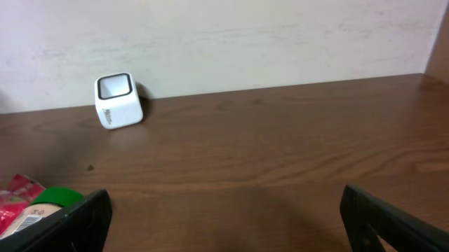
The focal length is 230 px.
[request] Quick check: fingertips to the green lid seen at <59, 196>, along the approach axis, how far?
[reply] 12.0 centimeters.
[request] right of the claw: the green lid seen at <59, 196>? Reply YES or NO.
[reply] NO
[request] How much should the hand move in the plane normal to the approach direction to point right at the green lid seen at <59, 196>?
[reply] 17.9 centimeters left / 10.3 centimeters down.
